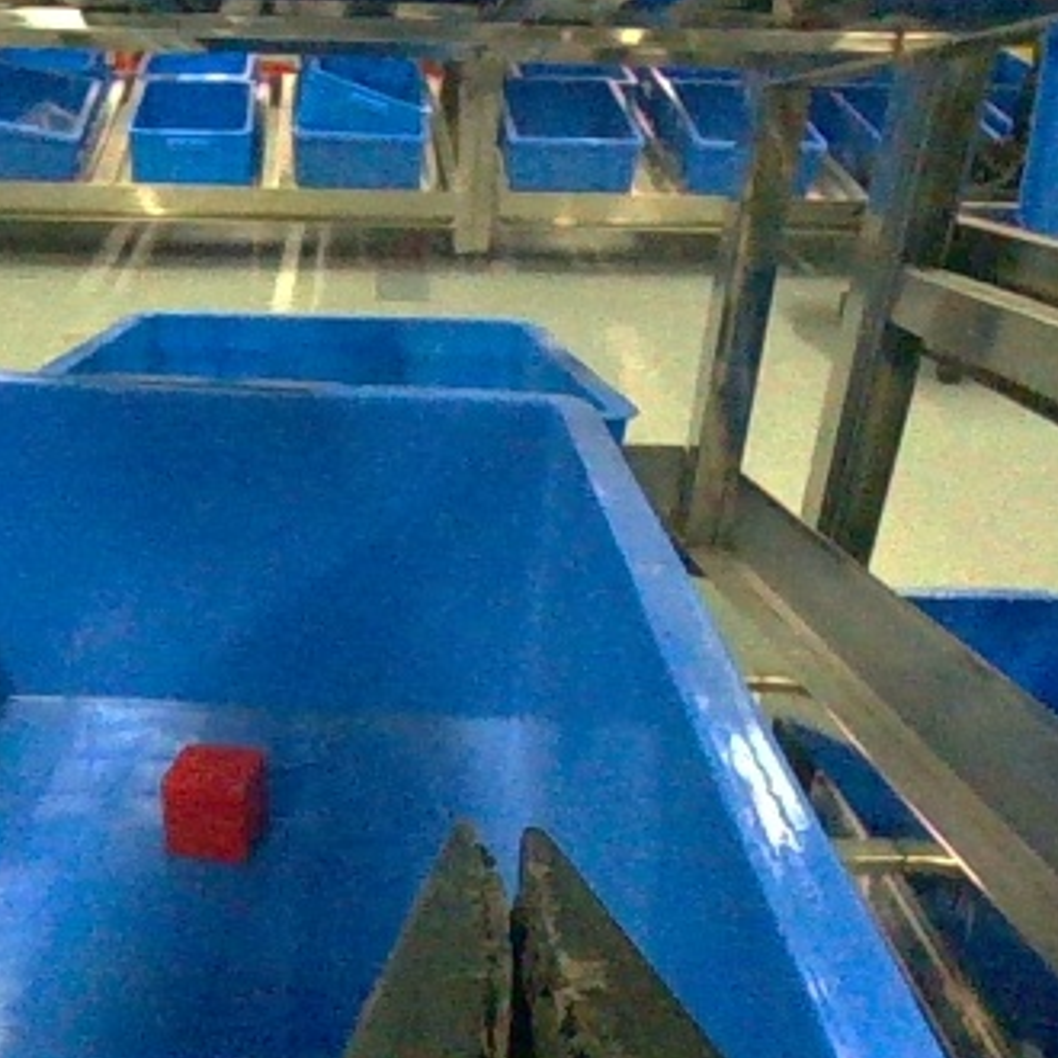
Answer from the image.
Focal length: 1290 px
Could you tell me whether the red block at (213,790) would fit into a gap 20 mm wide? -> no
